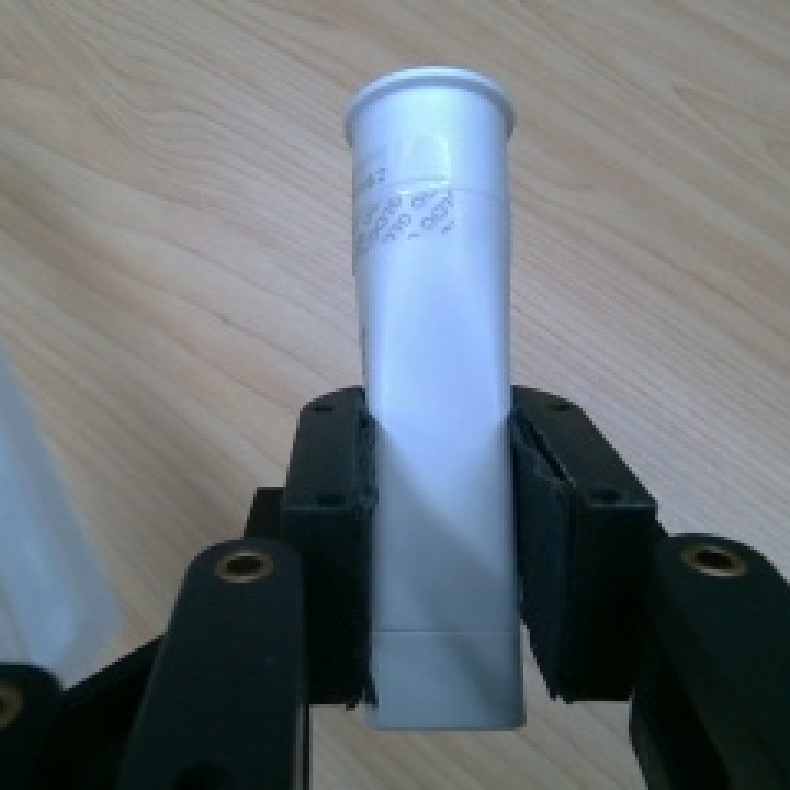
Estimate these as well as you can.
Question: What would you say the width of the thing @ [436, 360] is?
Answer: Close to 0.7 inches.

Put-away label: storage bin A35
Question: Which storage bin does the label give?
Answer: Bin A35

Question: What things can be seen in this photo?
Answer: A white tube-shaped container, a black gripper, a pale translucent object at the left edge and a wood-grain surface are in view.

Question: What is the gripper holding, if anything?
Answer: A white tube-shaped container

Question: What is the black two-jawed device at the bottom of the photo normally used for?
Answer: It is used for gripping and picking up objects.

